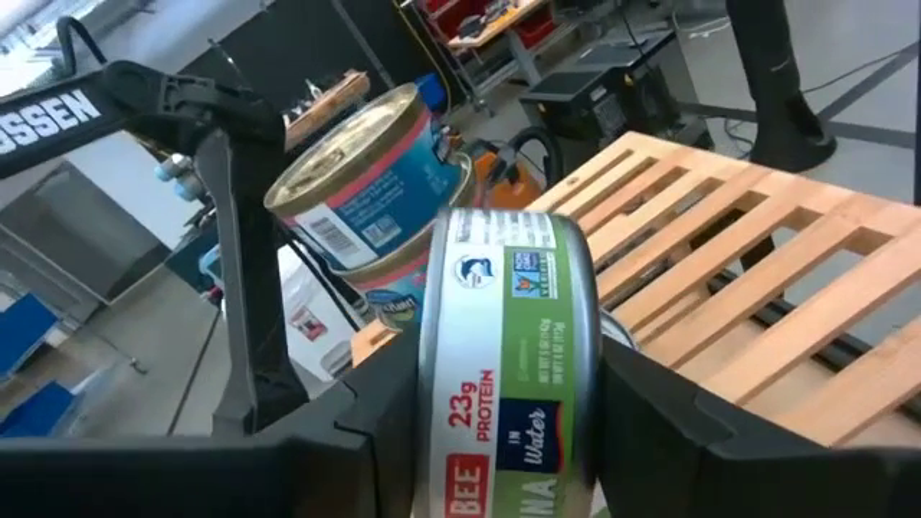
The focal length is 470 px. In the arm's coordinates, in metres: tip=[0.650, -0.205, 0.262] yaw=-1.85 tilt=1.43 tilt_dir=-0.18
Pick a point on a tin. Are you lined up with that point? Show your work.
Tin: at (510, 344)
Going straight down, the gripper lands at: (509, 340)
Error right in the picture: about 0.007 m
Error up in the picture: about -0.021 m
Picture right, in the arm's axes = (cos(yaw), sin(yaw)) = (cos(-1.85), sin(-1.85)) = (-0.276, -0.961)
Picture up, in the arm's axes = (-sin(yaw), cos(yaw)) = (0.961, -0.276)
Move = error right * picture right + error up * picture up = 0.007 * (-0.276, -0.961) + (-0.021) * (0.961, -0.276) = (-0.022, -0.001) m
New position = tip + move = (0.650, -0.205) + (-0.022, -0.001) = (0.628, -0.206) m
Length of the move = sqrt((-0.022)^2 + (-0.001)^2) = 0.022 m
Lined up (within 0.02 m)? 0.022 >= 0.02, so no
